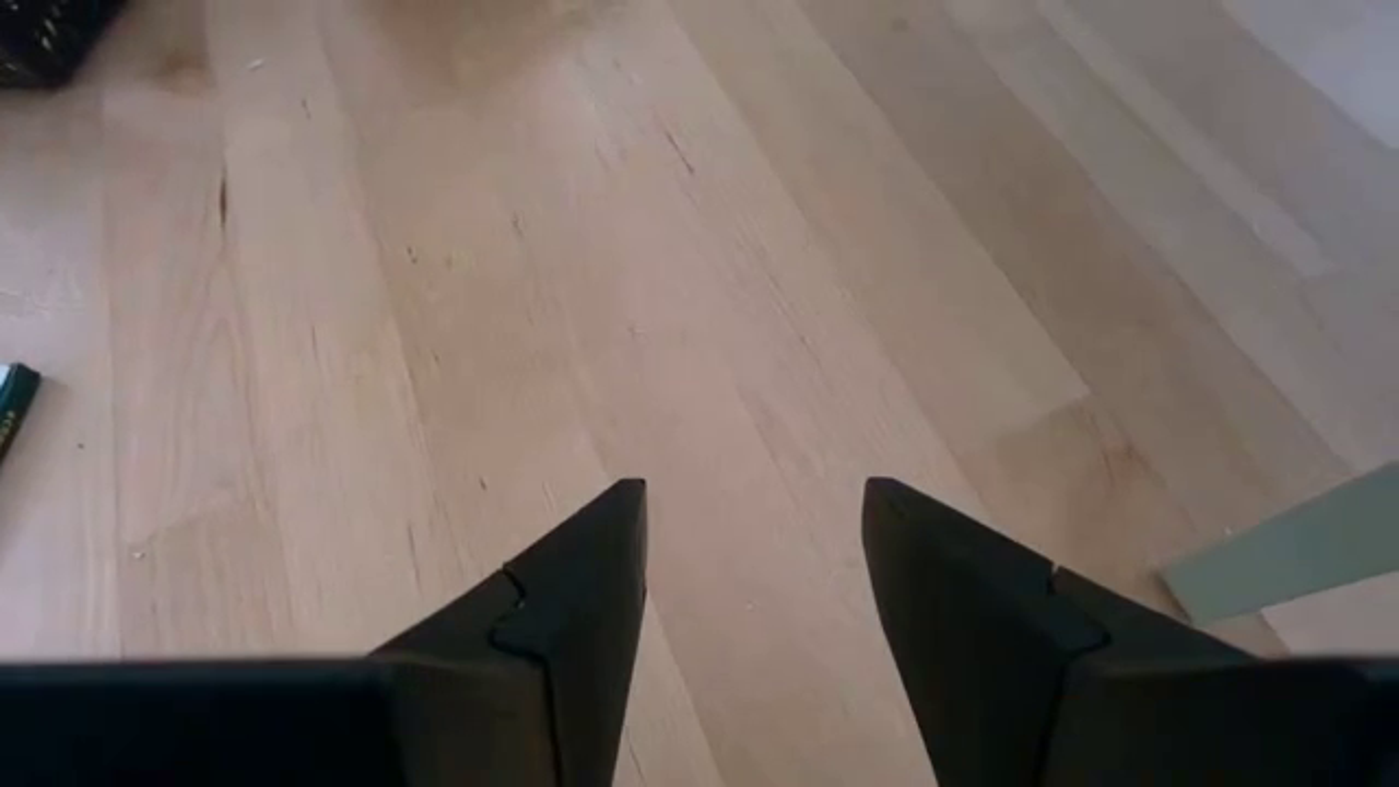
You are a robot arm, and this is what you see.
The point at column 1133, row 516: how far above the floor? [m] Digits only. 0.000
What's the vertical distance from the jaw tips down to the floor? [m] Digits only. 0.087
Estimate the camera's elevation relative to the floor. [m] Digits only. 0.194
